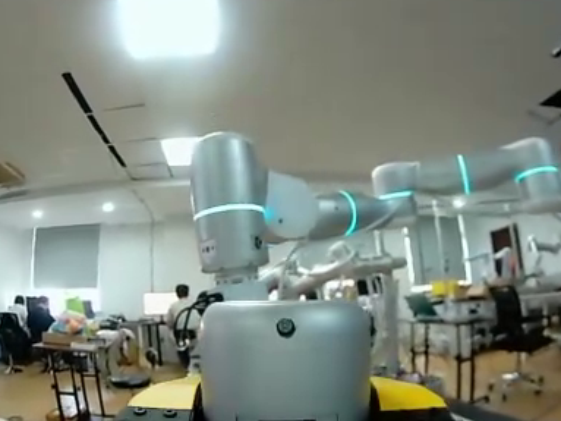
1. Grasp planning: width of the cylinder near (229, 176)? (in mm) Roughly is fine.
About 96 mm.
